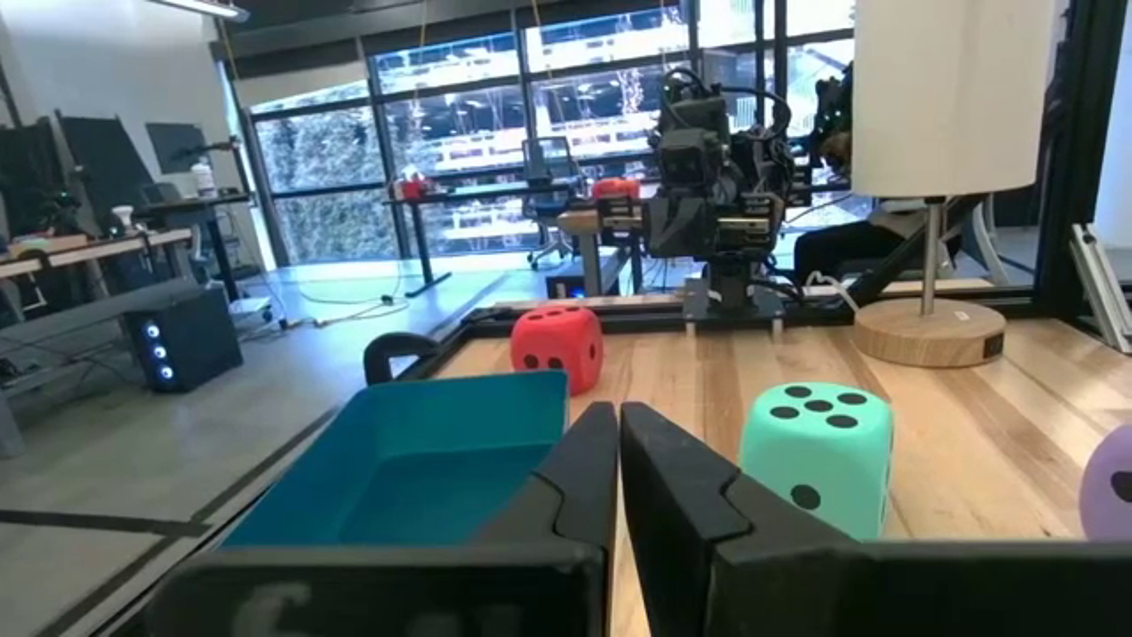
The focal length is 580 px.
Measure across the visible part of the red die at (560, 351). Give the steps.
Real span ≈ 10.0 cm
Endpoints: (512, 351), (602, 351)
Span in the image = 602 - 512 = 90 px
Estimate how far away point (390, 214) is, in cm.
495.7
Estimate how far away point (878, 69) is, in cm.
53.4
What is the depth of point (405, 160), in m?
4.789
